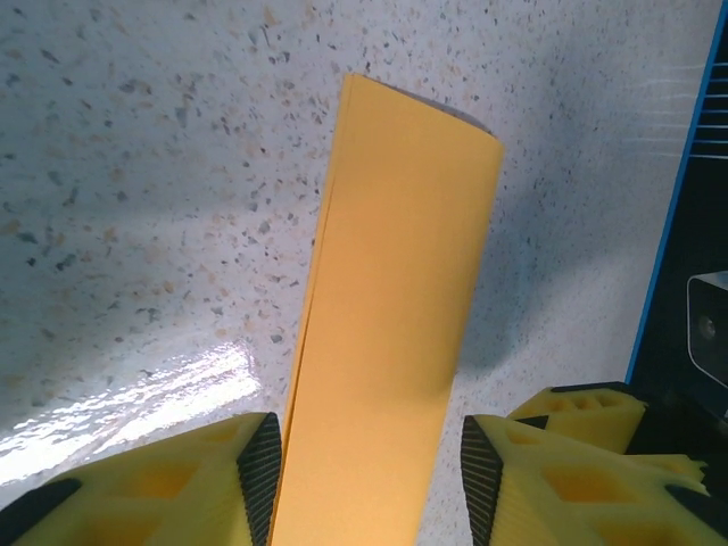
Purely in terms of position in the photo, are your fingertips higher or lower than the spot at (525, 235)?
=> Lower.
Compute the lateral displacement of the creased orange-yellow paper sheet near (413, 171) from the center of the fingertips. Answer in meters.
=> Right by 0.015 meters.
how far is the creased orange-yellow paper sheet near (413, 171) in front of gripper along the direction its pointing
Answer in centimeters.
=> 9.7 centimeters.
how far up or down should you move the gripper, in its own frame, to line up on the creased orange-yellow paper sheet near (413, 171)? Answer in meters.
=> Up by 0.032 meters.
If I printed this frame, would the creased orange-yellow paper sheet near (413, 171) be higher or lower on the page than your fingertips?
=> Higher.
